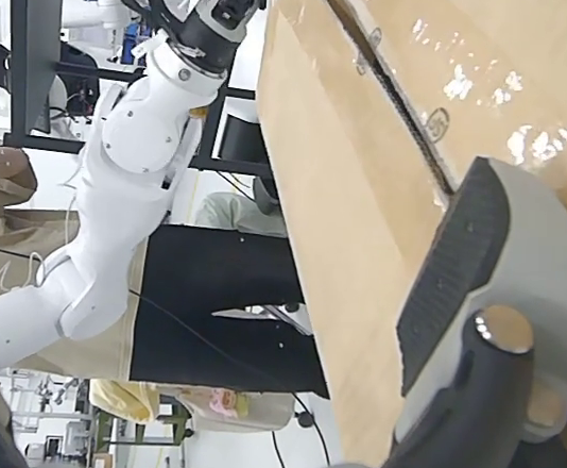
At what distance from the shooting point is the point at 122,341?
3.115 ft

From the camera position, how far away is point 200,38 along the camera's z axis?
0.435 meters

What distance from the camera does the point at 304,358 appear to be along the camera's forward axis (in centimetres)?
109.6

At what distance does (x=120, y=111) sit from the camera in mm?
467

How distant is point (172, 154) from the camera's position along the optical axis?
0.504 m

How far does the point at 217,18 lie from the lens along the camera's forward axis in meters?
0.421

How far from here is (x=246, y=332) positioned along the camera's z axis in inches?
40.60
